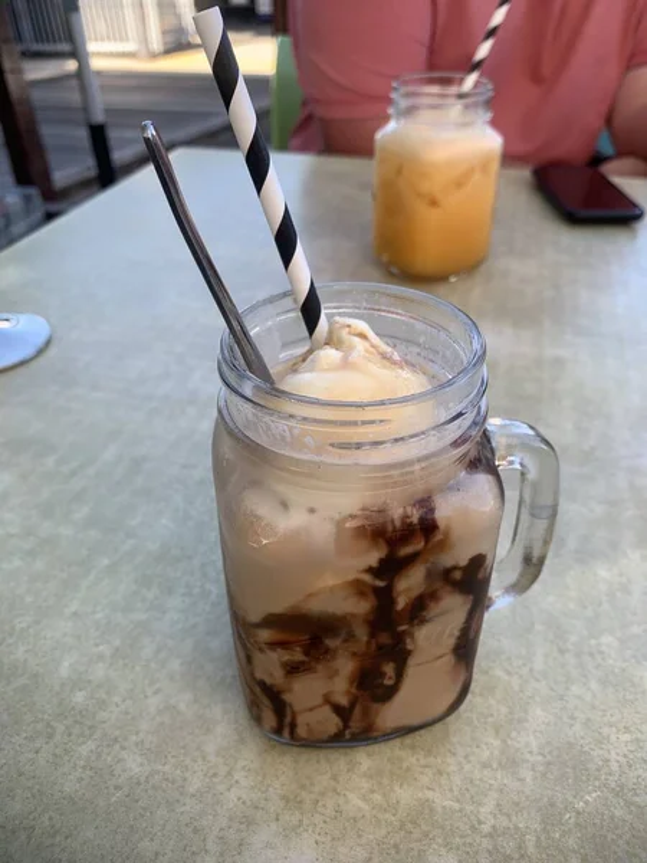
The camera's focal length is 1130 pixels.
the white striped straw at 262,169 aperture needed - 7 millimeters
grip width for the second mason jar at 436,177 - 71 millimeters
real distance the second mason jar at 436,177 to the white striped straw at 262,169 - 320 millimeters
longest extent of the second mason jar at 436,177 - 120 millimeters
